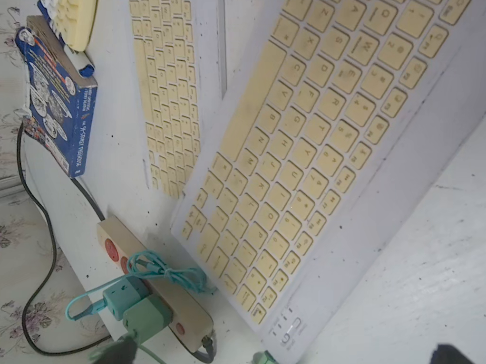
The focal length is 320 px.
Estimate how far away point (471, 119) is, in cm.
17.7
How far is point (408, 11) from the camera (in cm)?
17.9
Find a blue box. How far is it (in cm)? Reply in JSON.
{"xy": [62, 91], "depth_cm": 45.1}
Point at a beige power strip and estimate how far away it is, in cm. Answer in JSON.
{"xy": [192, 321], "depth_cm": 42.3}
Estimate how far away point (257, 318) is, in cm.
36.5
